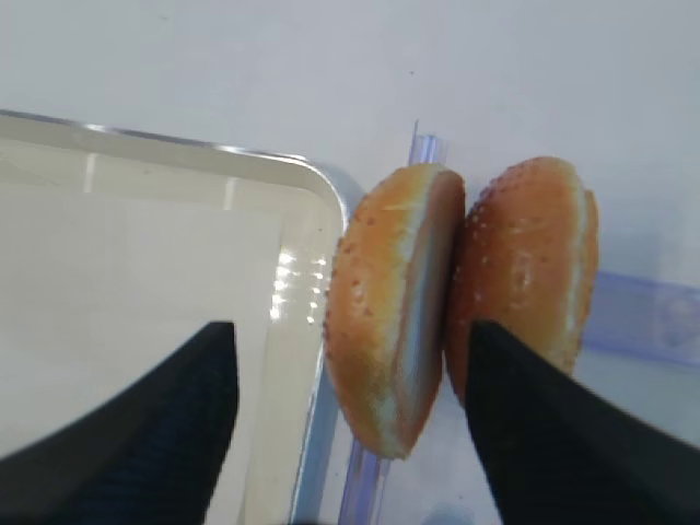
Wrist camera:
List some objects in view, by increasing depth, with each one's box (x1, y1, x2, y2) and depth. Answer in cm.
clear plastic strip: [339, 121, 447, 525], 24.2 cm
beige tray: [0, 112, 360, 525], 24.6 cm

